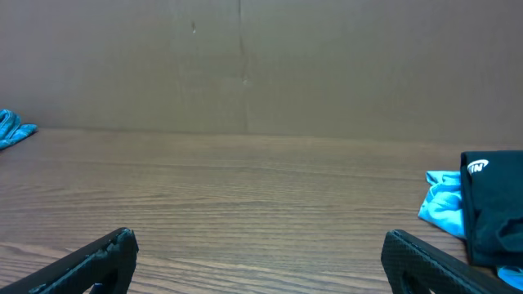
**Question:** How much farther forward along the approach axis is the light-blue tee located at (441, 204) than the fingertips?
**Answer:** 225 mm

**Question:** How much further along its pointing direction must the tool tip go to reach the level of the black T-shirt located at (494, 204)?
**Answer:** 171 mm

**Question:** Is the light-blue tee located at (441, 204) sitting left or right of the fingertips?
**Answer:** right

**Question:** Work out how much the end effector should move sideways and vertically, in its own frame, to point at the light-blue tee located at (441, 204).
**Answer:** 249 mm right, then 152 mm down

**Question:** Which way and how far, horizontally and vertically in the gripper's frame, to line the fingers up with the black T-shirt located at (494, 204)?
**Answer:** 263 mm right, then 111 mm down

